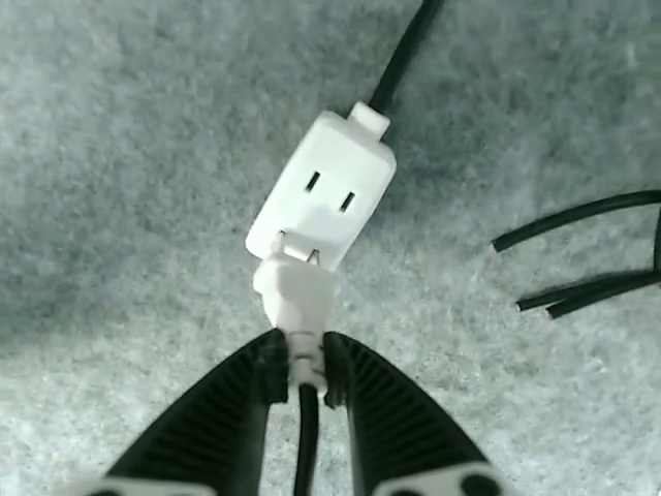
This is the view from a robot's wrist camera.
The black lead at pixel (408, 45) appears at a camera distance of 13.0 centimeters.
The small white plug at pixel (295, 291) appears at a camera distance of 12.6 centimeters.
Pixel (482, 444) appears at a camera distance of 19.3 centimeters.
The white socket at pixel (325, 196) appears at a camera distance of 13.8 centimeters.
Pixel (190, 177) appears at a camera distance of 14.5 centimeters.
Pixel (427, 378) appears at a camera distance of 17.7 centimeters.
